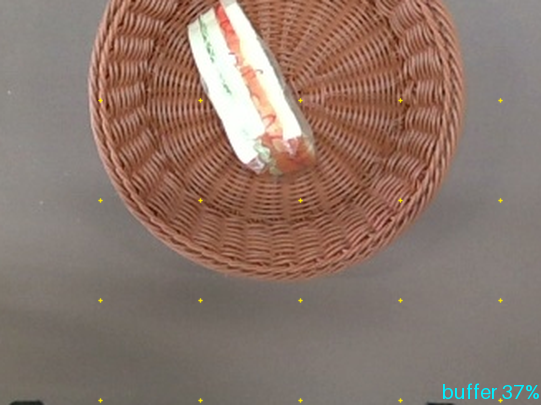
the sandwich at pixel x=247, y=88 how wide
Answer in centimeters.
Maybe 5.2 cm.

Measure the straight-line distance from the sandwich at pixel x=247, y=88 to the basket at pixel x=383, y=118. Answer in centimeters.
About 14.1 cm, straight-line.

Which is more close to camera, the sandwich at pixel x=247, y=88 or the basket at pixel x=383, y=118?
The sandwich is nearer.

